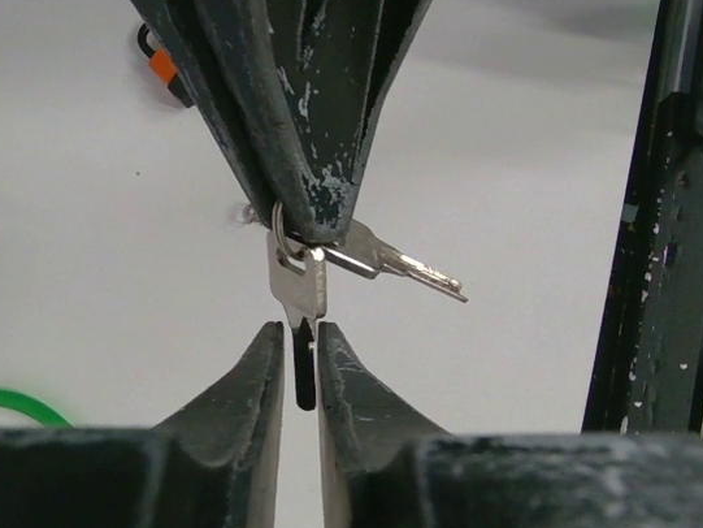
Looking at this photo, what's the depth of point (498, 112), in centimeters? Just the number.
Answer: 40
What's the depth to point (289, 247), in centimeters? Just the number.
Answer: 11
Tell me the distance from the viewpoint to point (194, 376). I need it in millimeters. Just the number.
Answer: 373
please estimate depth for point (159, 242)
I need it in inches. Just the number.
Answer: 15
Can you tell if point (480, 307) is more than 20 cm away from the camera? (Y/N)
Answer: Y
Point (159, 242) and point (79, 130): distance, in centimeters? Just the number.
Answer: 11
